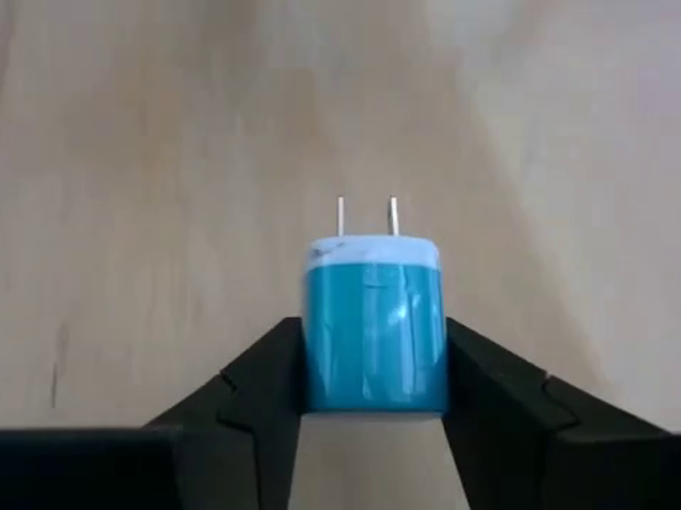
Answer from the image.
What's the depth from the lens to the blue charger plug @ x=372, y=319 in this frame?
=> 8.4 cm.
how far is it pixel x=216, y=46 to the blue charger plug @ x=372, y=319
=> 15.3 cm.
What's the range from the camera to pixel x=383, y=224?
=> 16.5 cm.
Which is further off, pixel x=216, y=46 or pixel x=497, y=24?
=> Pixel x=497, y=24.
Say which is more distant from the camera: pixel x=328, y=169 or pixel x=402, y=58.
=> Pixel x=402, y=58.
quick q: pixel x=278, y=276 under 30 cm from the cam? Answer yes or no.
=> Yes.
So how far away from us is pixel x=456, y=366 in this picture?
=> 8.8 cm.
